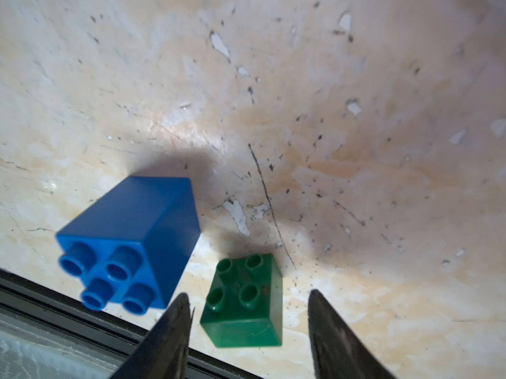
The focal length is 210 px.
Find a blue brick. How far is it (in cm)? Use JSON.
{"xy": [127, 243], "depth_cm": 6.5}
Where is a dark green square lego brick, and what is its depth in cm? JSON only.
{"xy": [241, 321], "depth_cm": 8.6}
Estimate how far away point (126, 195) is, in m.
0.086
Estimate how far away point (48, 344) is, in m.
0.193
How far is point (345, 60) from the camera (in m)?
0.068
